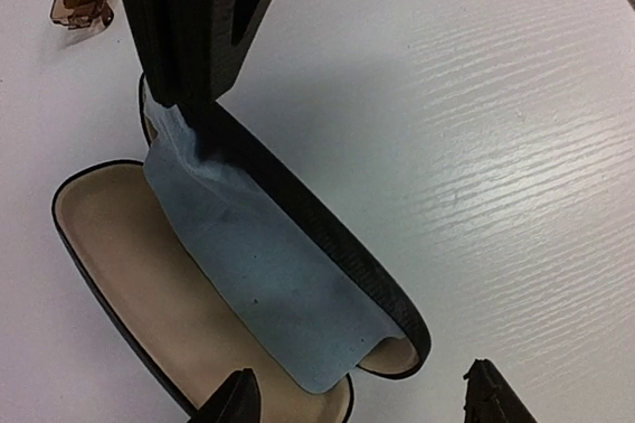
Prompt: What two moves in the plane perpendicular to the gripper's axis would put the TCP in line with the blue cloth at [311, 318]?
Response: Left by 1.4 centimetres, down by 2.0 centimetres.

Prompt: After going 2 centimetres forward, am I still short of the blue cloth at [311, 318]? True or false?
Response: True.

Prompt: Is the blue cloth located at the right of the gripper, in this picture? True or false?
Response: False.

